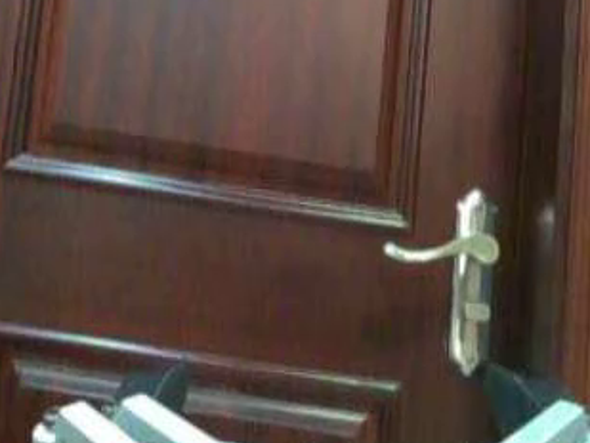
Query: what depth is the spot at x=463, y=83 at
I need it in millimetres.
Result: 677
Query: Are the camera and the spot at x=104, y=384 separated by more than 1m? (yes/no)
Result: No
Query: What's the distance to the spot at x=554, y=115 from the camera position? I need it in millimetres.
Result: 610
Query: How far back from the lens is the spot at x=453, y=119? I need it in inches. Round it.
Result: 27
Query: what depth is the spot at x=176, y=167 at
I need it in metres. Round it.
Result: 0.68
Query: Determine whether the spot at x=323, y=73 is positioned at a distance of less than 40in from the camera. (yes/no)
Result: Yes
